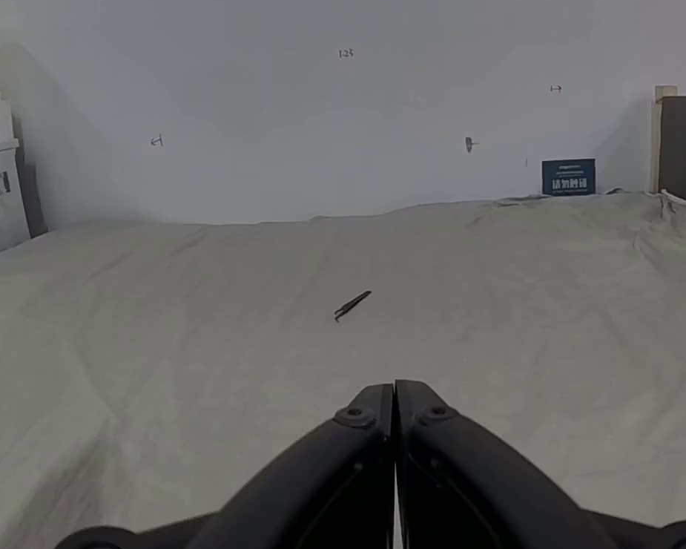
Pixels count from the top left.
Depth-wise, of the point at column 352, row 300 and the point at column 242, row 142, the nearer is the point at column 352, row 300.
The point at column 206, row 295 appears at a camera distance of 0.730 meters.
Seen from the camera, the point at column 525, row 427 lies at a depth of 0.362 meters.
As the crow flies, the point at column 525, row 427 to the point at column 352, row 300 is 0.356 meters.
Of the point at column 61, row 335 and the point at column 204, row 286, the camera is farther from the point at column 204, row 286.
From the viewpoint of this photo, the point at column 212, row 193 is 1.286 meters away.
